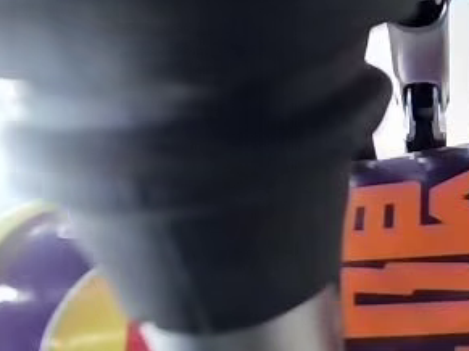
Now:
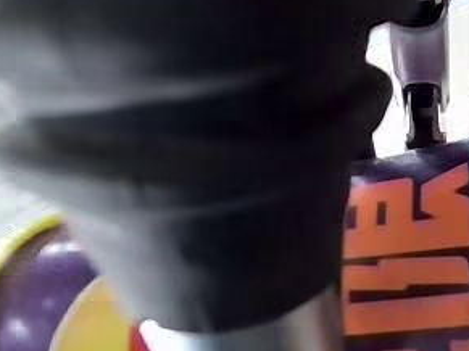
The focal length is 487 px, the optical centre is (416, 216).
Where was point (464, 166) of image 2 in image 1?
moved
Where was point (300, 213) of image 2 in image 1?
on the gripper
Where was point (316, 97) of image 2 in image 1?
on the gripper
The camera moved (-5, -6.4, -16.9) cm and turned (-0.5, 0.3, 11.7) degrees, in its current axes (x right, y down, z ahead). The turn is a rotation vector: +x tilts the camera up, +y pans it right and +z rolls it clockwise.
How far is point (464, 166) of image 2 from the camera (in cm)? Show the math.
Match in image 1: it moved, so can't triangulate
Depth: about 9.9 cm
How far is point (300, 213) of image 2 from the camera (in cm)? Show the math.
Match in image 1: it moves with the camera, so can't triangulate
Depth: about 5.6 cm
